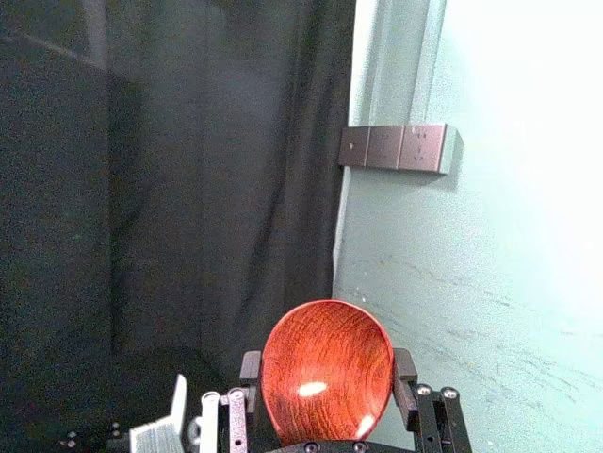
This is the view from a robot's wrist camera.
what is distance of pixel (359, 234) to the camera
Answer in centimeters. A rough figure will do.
roughly 87 centimeters
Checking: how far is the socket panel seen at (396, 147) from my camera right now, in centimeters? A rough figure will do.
roughly 74 centimeters
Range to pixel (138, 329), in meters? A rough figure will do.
roughly 0.81 meters
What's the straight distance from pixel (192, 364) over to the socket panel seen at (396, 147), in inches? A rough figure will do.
roughly 25 inches
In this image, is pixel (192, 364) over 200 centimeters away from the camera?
no
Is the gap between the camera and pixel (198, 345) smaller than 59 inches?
yes
